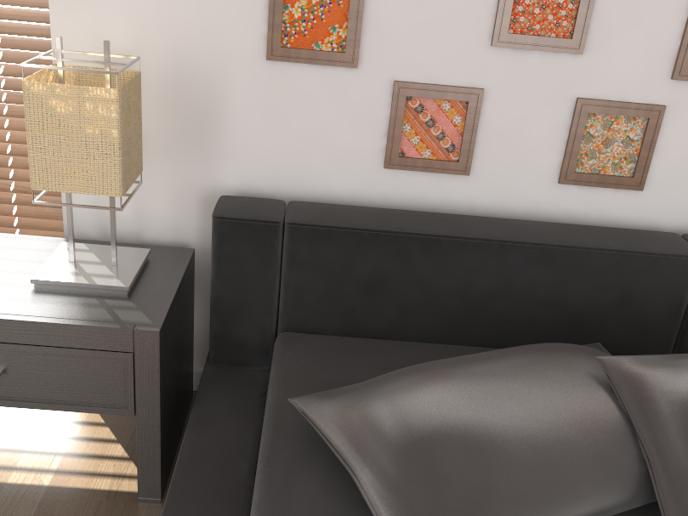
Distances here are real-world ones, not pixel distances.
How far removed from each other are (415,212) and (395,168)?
0.37ft

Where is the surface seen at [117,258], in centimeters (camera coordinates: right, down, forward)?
(-50, 0, 165)

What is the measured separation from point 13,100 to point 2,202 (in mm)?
289

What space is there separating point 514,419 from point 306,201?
0.74 m

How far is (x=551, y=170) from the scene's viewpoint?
1.77m

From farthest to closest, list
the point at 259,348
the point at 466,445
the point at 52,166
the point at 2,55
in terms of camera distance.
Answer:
the point at 2,55
the point at 259,348
the point at 52,166
the point at 466,445

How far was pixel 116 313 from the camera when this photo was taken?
57.9 inches

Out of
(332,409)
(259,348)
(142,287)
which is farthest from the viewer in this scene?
(259,348)

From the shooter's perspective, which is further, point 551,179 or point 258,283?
point 551,179

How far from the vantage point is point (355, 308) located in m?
1.70

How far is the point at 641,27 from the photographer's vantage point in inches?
64.6

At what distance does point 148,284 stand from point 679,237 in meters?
1.20

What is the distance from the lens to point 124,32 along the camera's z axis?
5.35ft

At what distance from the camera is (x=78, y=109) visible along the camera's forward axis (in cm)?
140

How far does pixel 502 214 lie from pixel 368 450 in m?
0.80

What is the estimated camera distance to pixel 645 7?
1.62 meters

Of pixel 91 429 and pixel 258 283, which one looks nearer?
pixel 258 283

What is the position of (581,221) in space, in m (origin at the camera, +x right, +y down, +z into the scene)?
(0.57, -0.09, 1.82)

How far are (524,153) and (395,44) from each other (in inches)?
15.3

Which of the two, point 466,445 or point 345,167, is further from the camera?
point 345,167

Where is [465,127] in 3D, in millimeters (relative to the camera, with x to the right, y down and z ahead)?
(275, -294, 1715)

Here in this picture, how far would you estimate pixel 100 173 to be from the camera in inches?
56.9

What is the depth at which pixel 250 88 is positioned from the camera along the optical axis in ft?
5.52
